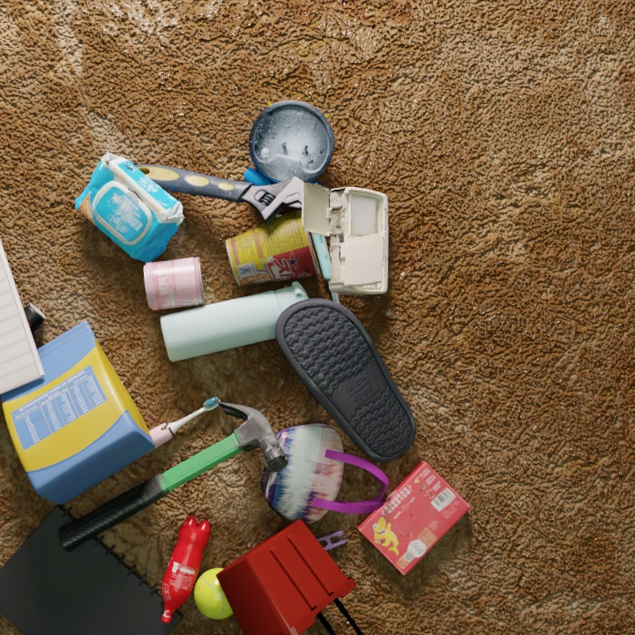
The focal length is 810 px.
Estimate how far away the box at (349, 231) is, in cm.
105.8
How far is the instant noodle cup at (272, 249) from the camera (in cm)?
110.3
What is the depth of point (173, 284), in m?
1.073
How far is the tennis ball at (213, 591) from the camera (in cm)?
108.9
